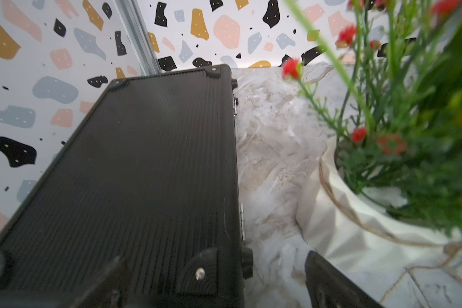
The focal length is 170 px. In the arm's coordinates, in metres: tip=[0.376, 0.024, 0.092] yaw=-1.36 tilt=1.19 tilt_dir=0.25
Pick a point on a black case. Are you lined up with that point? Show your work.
Black case: pixel (132, 176)
Spot straight below the gripper: (220, 268)
Error right in the picture ≈ -0.081 m
Error up in the picture ≈ 0.072 m
Picture right, in the arm's axes = (cos(yaw), sin(yaw)) = (cos(-1.36), sin(-1.36)) = (0.209, -0.978)
Picture up, in the arm's axes = (-sin(yaw), cos(yaw)) = (0.978, 0.209)
Move = error right × picture right + error up × picture up = -0.081 × (0.209, -0.978) + 0.072 × (0.978, 0.209) = (0.053, 0.094) m
Goal = tip + move = (0.376, 0.024) + (0.053, 0.094) = (0.429, 0.118) m
Distance to move = √(0.053² + 0.094²) = 0.108 m
Lined up (within 0.02 m)? 0.108 ≥ 0.02, so no
